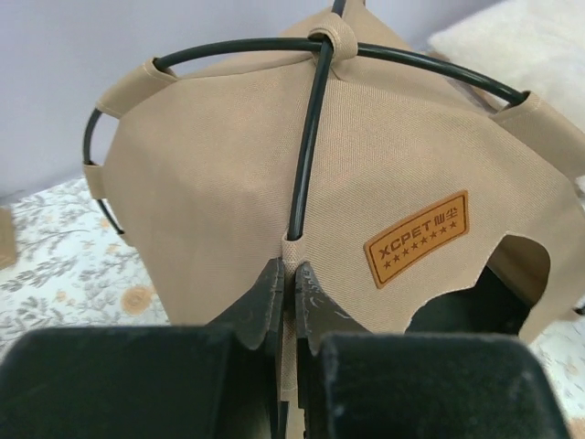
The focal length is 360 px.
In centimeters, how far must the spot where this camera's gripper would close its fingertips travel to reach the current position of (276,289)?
4.1

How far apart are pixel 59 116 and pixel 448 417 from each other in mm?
584

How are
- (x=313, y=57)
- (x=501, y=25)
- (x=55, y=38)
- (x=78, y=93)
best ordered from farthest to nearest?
(x=501, y=25) → (x=78, y=93) → (x=55, y=38) → (x=313, y=57)

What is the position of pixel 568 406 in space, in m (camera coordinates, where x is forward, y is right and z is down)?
(0.384, 0.298, 0.200)

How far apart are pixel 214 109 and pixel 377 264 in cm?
11.0

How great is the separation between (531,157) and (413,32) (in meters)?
0.537

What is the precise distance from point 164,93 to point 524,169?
202 mm

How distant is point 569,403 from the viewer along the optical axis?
385mm

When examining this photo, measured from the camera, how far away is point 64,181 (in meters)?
0.571

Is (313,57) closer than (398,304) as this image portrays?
Yes

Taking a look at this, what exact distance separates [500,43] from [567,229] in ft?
1.371

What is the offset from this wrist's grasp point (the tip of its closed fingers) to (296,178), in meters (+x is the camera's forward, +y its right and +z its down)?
(-0.009, 0.003, -0.037)

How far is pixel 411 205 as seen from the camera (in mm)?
178

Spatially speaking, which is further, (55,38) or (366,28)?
(55,38)

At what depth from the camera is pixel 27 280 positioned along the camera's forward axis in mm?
495

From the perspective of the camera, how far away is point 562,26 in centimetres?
51.6

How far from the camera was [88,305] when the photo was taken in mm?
472

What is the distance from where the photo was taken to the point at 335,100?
161 millimetres

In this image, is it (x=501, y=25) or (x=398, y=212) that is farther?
(x=501, y=25)

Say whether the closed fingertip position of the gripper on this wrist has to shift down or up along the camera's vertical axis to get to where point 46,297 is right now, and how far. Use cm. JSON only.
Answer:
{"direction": "down", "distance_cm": 8.3}

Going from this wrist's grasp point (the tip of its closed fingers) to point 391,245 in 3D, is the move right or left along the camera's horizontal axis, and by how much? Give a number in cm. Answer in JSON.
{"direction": "right", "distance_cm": 5.1}

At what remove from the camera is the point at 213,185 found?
162 mm

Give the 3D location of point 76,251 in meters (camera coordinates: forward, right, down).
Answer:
(0.511, -0.314, 0.042)

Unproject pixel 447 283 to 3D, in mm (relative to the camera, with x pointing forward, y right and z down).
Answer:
(211, 91, 36)

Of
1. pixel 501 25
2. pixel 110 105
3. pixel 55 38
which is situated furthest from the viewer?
pixel 501 25

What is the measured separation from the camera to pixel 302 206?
0.138 metres

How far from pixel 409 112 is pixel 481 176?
0.057 metres
